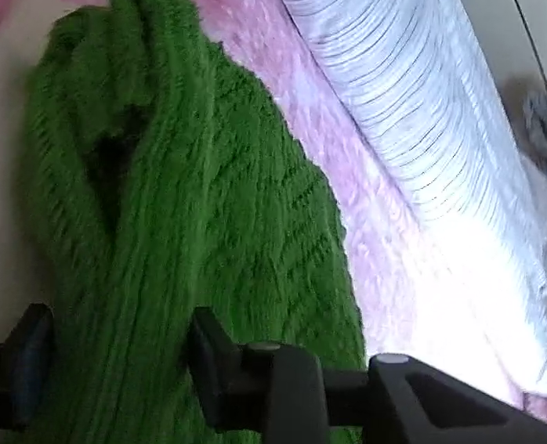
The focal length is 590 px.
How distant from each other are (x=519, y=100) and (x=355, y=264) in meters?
2.18

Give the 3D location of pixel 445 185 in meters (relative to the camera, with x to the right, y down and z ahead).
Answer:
(0.229, -0.044, 0.746)

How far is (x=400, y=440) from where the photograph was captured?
0.257ft

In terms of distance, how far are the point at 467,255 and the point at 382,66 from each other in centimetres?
38.3

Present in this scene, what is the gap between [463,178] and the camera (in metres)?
0.76

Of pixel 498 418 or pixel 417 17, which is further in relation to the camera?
pixel 417 17

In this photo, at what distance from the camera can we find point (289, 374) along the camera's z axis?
0.10 m

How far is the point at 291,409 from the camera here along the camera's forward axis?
8.3 cm

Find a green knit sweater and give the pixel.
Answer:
(175, 164)

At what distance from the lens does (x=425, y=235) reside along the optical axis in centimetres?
81.2

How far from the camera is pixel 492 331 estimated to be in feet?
3.43

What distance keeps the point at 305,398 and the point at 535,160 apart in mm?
2228

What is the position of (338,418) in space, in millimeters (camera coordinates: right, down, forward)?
(13, 34, 98)

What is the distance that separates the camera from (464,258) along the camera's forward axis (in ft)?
2.85

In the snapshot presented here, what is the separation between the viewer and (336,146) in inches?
23.18

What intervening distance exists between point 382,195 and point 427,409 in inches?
24.11
